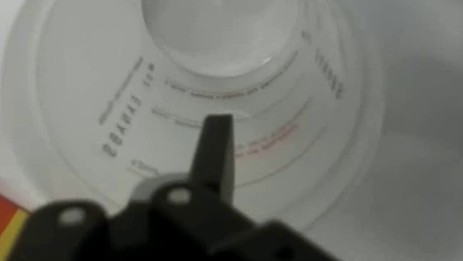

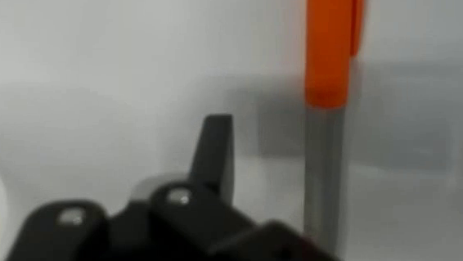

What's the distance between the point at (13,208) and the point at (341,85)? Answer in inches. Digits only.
4.5
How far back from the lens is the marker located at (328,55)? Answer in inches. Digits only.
6.5
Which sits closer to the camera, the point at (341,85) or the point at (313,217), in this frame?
point at (341,85)
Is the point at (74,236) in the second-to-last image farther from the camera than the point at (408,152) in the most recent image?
No
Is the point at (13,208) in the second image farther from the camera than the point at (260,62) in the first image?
No
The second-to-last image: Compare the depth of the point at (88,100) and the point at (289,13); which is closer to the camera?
point at (88,100)
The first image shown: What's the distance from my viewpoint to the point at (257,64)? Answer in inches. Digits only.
10.3
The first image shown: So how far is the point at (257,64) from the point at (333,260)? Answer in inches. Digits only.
7.0
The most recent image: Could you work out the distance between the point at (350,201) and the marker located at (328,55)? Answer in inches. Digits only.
2.3
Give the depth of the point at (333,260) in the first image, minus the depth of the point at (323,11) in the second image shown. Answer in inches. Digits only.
-2.6
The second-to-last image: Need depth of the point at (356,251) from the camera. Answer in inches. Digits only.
12.1
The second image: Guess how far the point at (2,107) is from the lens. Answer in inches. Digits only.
7.3
